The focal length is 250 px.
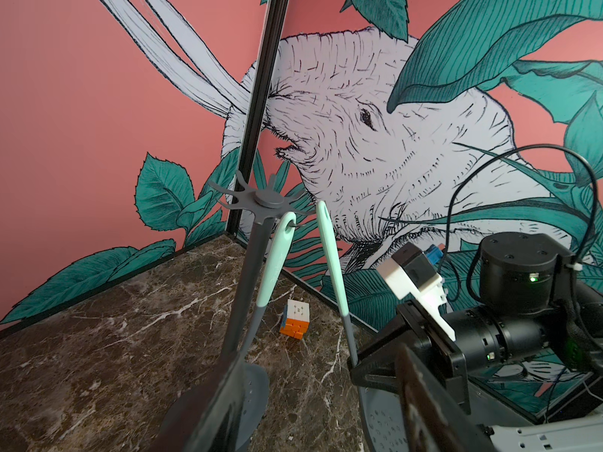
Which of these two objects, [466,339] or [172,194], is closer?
[466,339]

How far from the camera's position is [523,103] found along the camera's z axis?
0.461 metres

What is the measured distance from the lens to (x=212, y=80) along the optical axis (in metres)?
0.619

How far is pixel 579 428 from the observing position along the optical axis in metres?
0.330

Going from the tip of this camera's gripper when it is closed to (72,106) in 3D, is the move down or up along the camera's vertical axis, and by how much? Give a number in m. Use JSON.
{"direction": "up", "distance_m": 0.231}

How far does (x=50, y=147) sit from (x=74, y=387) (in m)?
0.361

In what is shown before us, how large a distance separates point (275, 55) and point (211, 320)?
0.662 m

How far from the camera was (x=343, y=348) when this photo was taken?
24.93 inches

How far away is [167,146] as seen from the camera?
60.2 cm

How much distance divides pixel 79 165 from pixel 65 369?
1.062 ft

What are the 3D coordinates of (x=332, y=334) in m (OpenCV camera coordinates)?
(0.084, 0.263, 0.659)

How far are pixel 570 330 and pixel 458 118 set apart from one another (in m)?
0.437

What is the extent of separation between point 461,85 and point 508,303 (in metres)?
0.459

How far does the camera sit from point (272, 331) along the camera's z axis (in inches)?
24.28

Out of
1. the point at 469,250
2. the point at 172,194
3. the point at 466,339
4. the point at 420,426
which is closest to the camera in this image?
the point at 420,426

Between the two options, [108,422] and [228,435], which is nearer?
[228,435]

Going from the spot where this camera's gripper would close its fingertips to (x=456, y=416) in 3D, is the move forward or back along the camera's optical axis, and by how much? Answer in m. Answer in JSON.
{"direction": "back", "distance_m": 0.026}

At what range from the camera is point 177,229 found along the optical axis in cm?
74.2

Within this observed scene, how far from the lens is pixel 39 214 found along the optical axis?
0.462 meters

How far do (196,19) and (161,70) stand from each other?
125 millimetres

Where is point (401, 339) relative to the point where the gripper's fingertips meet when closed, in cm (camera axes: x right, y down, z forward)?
(9.7, 6.2, 16.0)

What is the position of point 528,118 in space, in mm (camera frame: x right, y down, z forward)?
(448, -199, 464)

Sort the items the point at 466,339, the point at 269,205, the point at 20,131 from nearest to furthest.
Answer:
the point at 269,205
the point at 466,339
the point at 20,131

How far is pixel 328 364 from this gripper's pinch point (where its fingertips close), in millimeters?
553

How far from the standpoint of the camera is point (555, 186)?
0.475 meters

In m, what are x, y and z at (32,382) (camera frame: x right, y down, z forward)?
(-0.408, 0.224, 0.423)

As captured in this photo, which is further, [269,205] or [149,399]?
[149,399]
